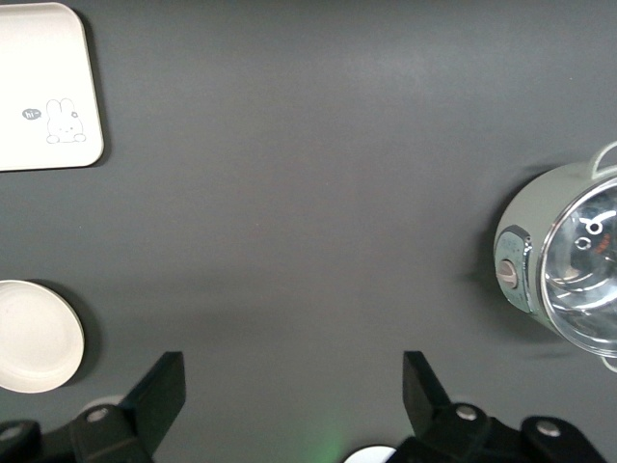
nearest to cam (pixel (x=189, y=56)|pixel (x=351, y=419)): pixel (x=189, y=56)
distance camera to pixel (x=271, y=235) (inches): 23.1
pixel (x=130, y=252) camera depth (inches): 23.5
3D distance between pixel (x=130, y=252) and pixel (x=456, y=377) (inches): 22.9
true distance pixel (x=189, y=56) to pixel (x=271, y=235) (inches): 11.3
